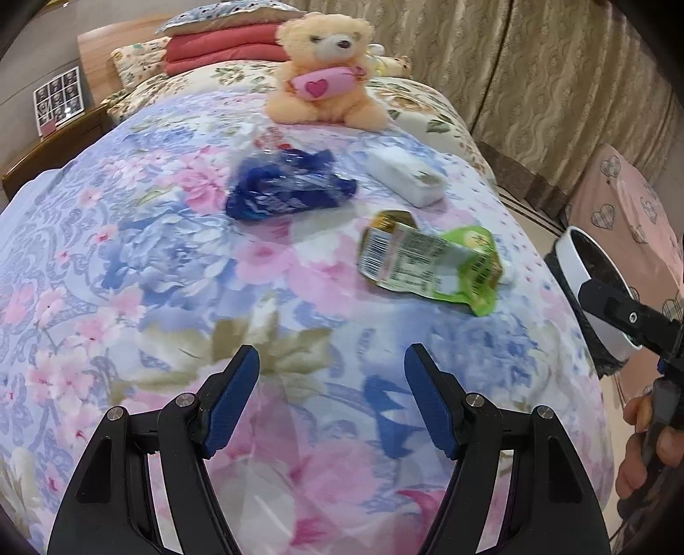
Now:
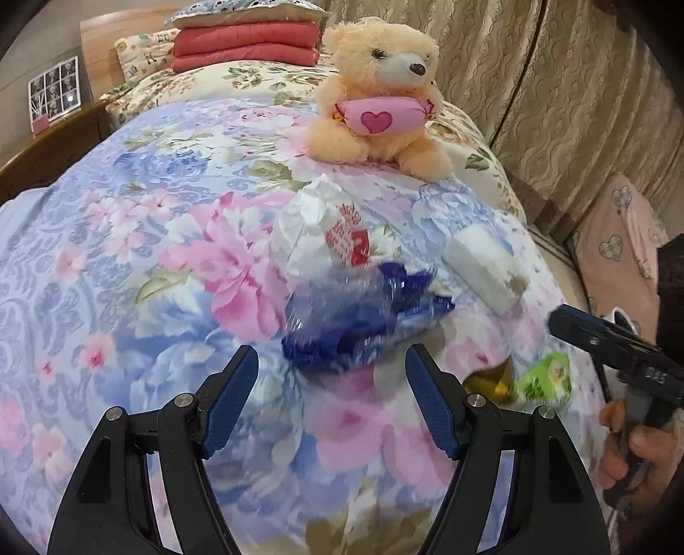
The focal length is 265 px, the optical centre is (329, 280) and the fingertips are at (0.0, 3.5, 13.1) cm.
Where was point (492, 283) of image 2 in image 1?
[402, 178]
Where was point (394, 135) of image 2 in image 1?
[335, 98]
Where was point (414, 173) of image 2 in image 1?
[356, 125]
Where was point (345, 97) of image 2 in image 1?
[296, 75]
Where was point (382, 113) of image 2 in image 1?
[320, 81]
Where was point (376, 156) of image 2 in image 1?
[326, 117]
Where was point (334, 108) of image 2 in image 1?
[287, 84]
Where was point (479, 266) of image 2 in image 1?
[390, 167]
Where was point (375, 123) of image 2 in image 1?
[316, 89]
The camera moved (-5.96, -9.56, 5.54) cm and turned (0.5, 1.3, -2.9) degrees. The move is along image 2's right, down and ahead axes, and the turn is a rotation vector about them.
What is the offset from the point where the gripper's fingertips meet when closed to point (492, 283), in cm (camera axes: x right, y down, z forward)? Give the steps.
Same point in image 1: (402, 178)
Lens distortion: too large to triangulate
Estimated depth ~ 18.2 cm
Right of the camera ~ 13.0 cm
Down from the camera ~ 0.2 cm
Offset = (right, down, depth) - fingertips = (13.0, 0.2, 18.2) - (0.0, 3.5, 13.1) = (13.0, -3.3, 5.1) cm
Between the fingers? no
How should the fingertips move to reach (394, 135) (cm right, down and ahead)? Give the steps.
Same point in image 1: (335, 98)
Lens distortion: too large to triangulate
Estimated depth ~ 26.4 cm
Right of the camera ~ 7.5 cm
Down from the camera ~ -16.7 cm
Offset = (right, down, depth) - fingertips = (7.5, -16.7, 26.4) - (0.0, 3.5, 13.1) = (7.5, -20.2, 13.3) cm
Between the fingers? no
